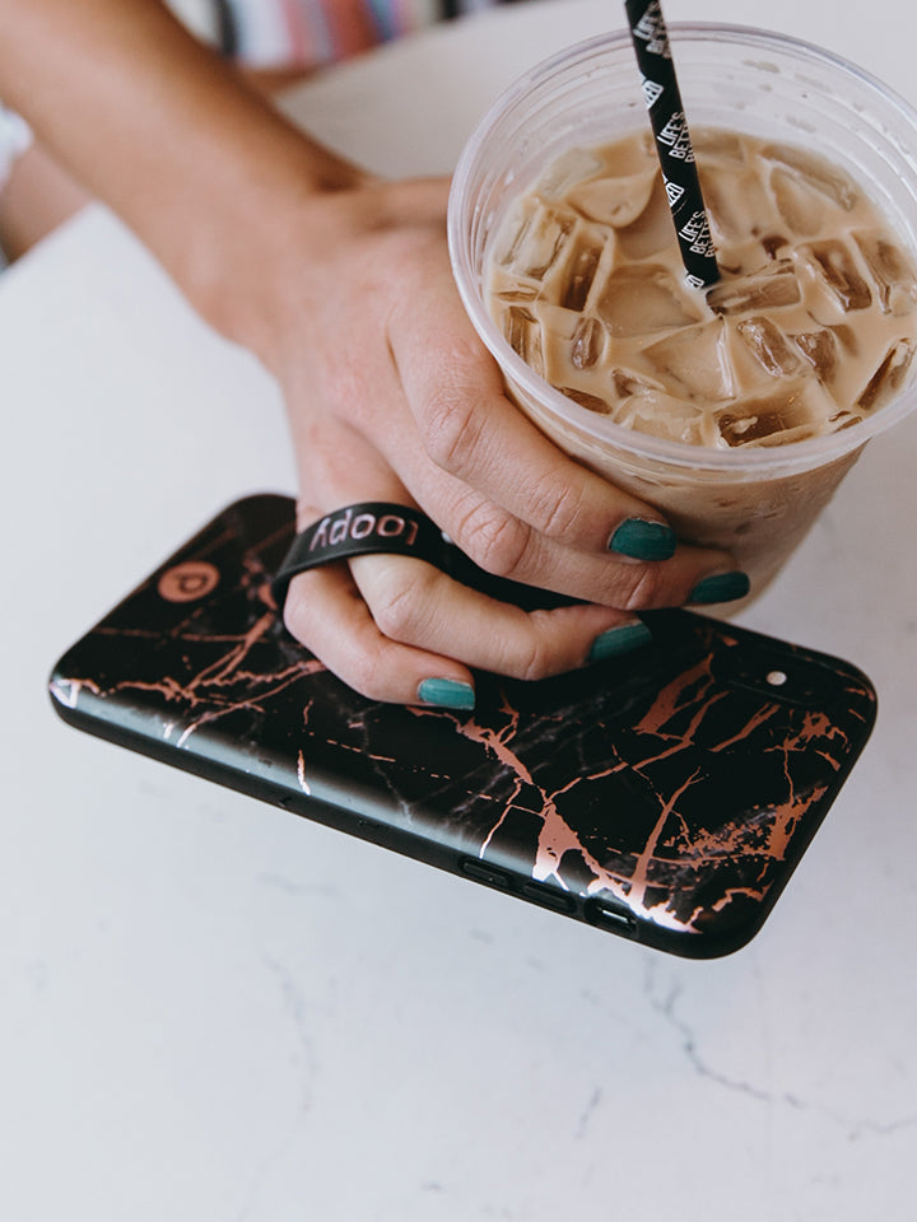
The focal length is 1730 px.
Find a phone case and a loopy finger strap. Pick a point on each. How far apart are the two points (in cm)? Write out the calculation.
Phone case: at (508, 774), depth ≈ 31.4 cm
Loopy finger strap: at (362, 540), depth ≈ 33.0 cm
Difference across the image ≈ 5.1 cm
Depth difference = 33.0 − 31.4 = 1.6 cm
Distance = √(difference across the image² + depth difference²) = √(5.1² + 1.6²) = 5.3 cm
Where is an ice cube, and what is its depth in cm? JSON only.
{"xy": [645, 302], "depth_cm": 30.5}
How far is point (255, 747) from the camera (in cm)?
32.6
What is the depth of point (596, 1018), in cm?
31.6
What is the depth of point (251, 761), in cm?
32.5
